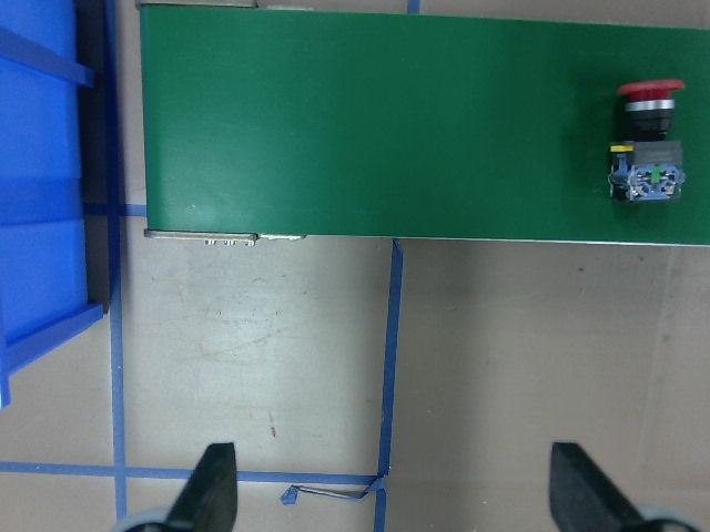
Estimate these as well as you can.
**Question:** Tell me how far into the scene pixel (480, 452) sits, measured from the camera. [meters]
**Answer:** 0.475 meters

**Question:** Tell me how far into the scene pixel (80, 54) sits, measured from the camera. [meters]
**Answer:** 0.409 meters

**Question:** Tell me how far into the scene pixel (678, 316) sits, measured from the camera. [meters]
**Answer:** 0.456 meters

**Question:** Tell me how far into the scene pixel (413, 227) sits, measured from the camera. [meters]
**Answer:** 0.367 meters

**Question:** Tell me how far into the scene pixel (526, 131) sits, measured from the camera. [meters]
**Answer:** 0.361 meters

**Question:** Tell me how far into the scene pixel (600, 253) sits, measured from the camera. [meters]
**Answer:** 0.445 meters

